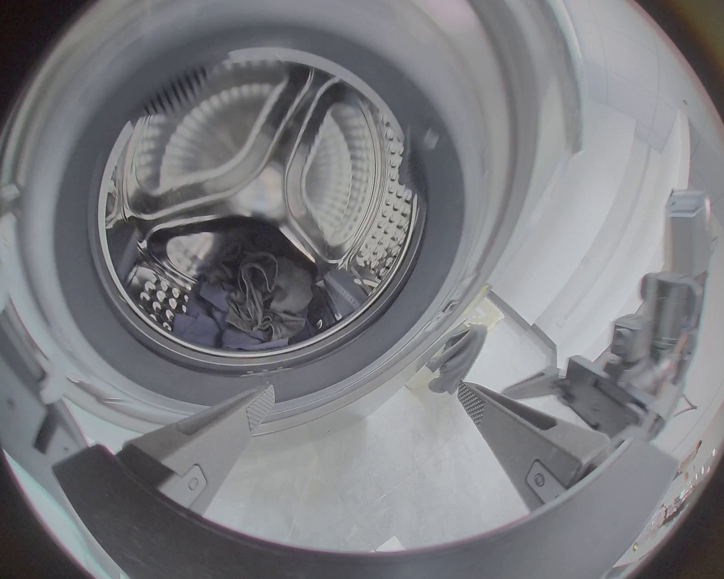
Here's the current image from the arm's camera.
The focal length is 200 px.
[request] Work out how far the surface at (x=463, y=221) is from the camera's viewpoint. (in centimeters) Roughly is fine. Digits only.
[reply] 14
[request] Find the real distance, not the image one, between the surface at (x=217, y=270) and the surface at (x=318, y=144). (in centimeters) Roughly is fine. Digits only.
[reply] 27
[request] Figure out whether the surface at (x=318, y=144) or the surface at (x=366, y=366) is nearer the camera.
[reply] surface at (x=366, y=366)
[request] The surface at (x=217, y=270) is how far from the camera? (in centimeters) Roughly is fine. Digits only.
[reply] 27
